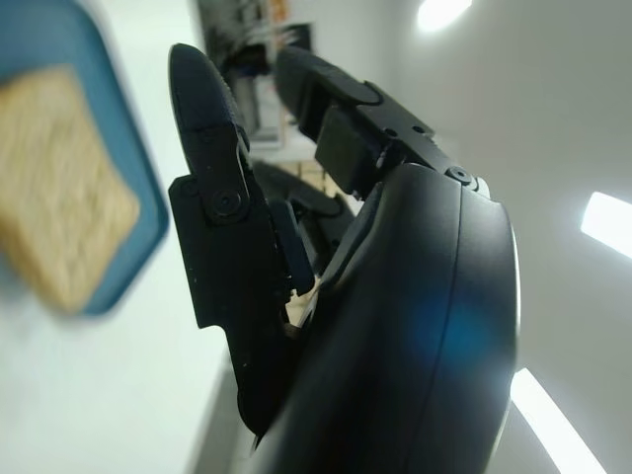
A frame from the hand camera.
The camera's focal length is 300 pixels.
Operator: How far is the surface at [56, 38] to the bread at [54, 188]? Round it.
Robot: ~11 cm.
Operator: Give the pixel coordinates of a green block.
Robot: No green block visible.
